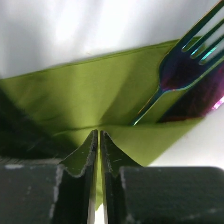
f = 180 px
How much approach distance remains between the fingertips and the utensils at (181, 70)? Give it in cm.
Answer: 0.6 centimeters
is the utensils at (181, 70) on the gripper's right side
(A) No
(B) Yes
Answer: (B) Yes
